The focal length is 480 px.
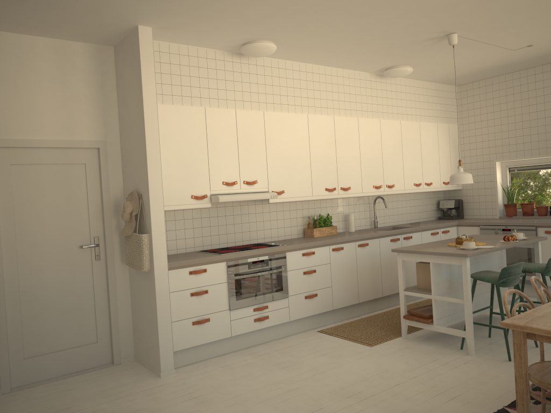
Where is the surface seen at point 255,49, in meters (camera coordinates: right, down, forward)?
(-0.19, -1.44, 4.47)

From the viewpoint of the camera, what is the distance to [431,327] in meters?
4.30

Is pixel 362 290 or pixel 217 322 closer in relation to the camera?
pixel 217 322

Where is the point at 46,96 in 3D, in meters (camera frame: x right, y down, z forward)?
(-1.93, -0.90, 4.03)

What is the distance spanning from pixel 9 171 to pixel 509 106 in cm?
602

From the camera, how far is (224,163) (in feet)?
15.3

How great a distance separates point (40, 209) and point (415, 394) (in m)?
3.28

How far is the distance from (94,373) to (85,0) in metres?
3.02

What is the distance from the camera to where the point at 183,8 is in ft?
11.9

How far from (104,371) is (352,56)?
3.98m

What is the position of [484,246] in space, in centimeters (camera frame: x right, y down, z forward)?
(189, 39, 433)

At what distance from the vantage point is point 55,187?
13.4ft

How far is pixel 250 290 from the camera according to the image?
4.52 metres

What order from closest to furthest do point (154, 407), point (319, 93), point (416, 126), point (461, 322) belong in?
point (154, 407) → point (461, 322) → point (319, 93) → point (416, 126)

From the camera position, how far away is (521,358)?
2.33 meters

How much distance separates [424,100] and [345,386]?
174 inches

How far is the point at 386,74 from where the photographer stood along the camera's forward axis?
5.81 m

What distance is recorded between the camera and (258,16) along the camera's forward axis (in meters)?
3.86

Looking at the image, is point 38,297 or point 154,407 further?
point 38,297

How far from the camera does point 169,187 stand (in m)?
4.32

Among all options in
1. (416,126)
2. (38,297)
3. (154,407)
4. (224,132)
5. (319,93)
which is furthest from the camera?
(416,126)

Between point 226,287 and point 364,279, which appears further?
point 364,279

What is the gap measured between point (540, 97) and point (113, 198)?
537 cm
